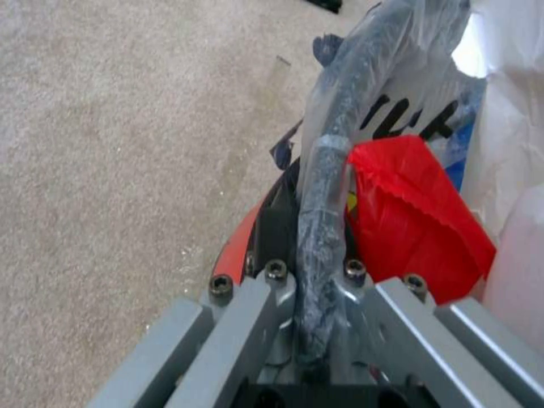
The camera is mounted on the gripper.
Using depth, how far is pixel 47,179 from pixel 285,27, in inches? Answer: 25.7in
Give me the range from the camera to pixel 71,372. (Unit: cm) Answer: 33.4cm
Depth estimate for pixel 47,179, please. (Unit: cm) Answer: 41.6cm
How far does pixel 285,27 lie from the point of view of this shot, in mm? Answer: 808mm
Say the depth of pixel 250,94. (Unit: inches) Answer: 25.2in
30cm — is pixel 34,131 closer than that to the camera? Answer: no
